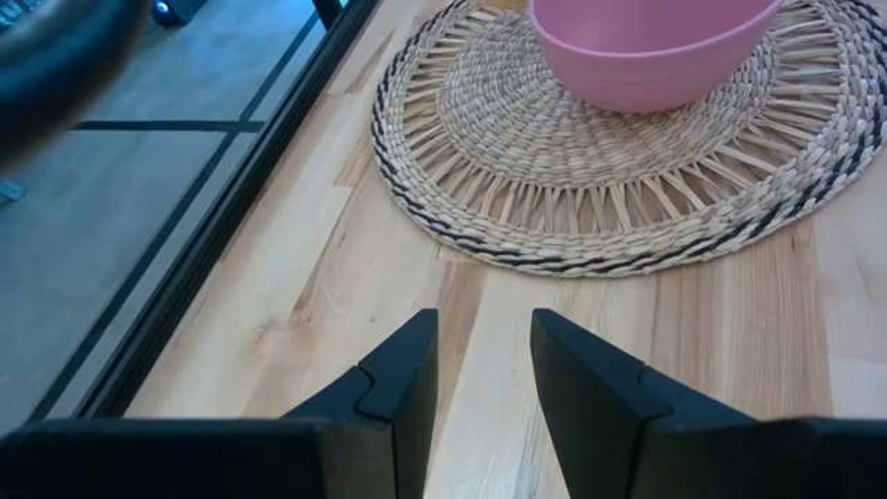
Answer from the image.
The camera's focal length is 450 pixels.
### What is the fingertip distance to the pink bowl at <645, 69>? No need to be exact.
~22 centimetres

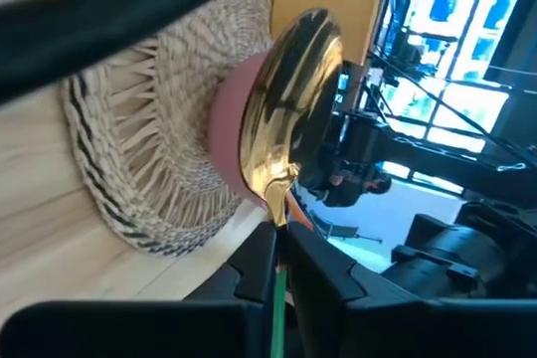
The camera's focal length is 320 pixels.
### What is the fingertip distance to the pink bowl at <234, 90>? No need to be exact.
~17 centimetres

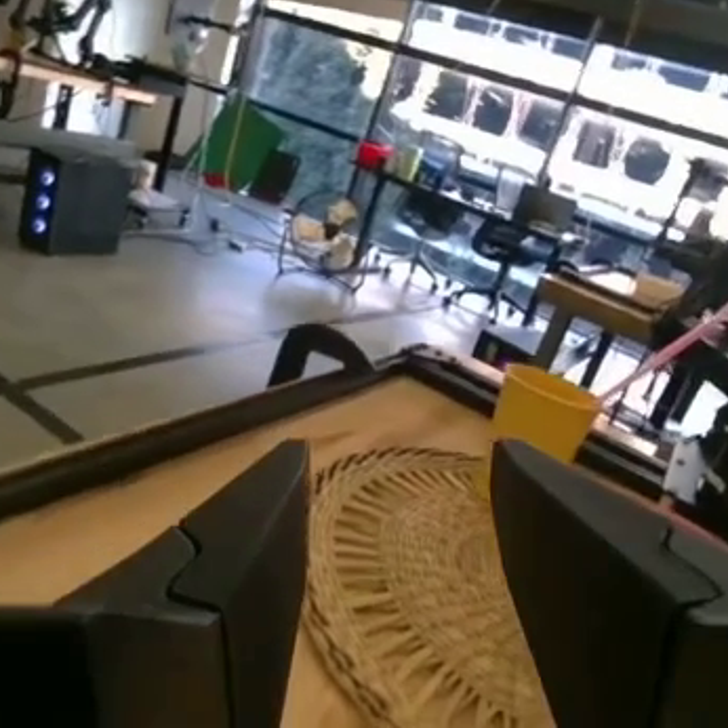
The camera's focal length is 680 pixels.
### What is the fingertip distance to the yellow cup at <546, 411>? No need to be exact.
~44 centimetres

